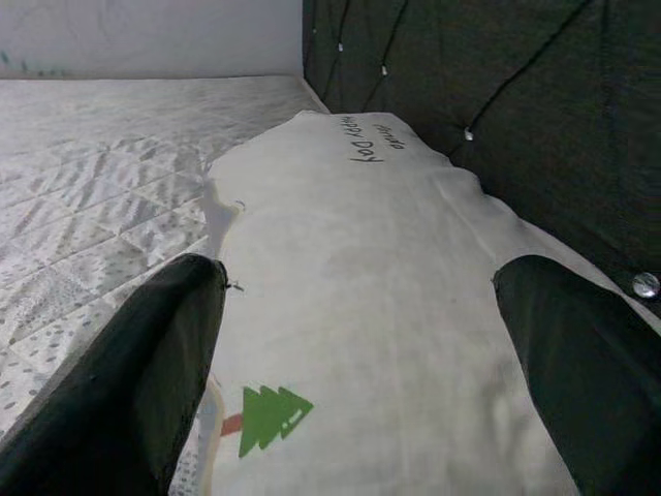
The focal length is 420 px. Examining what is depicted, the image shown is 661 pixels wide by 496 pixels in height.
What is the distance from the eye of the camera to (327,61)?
995 mm

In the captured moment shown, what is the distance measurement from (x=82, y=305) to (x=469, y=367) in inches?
17.07

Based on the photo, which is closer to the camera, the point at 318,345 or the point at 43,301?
the point at 318,345

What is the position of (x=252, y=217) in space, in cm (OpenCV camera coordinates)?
(-7.3, -2.5, 38.2)

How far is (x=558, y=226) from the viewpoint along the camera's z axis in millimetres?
364

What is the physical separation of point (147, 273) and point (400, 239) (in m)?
0.36

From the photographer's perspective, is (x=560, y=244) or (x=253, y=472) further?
(x=560, y=244)

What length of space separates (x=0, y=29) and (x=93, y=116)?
44.3cm

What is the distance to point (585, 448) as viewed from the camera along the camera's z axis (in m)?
0.07

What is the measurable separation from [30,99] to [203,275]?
123.4cm

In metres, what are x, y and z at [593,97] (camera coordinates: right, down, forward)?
(0.197, -0.111, 0.314)

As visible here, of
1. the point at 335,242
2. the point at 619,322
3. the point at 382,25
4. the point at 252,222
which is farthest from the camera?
the point at 382,25

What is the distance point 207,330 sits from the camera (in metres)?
0.09

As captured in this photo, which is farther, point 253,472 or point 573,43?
point 573,43

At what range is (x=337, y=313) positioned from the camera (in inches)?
10.81

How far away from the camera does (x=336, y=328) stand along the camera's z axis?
0.27m

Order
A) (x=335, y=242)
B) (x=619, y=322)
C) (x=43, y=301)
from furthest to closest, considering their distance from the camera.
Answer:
1. (x=43, y=301)
2. (x=335, y=242)
3. (x=619, y=322)

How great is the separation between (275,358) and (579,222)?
26.6 centimetres

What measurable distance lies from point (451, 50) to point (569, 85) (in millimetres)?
190

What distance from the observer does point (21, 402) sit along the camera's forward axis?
0.37m

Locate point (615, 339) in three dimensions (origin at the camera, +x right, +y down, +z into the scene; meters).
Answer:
(0.045, 0.015, 0.067)

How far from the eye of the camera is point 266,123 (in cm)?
95.6

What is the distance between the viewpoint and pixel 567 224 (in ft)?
1.16
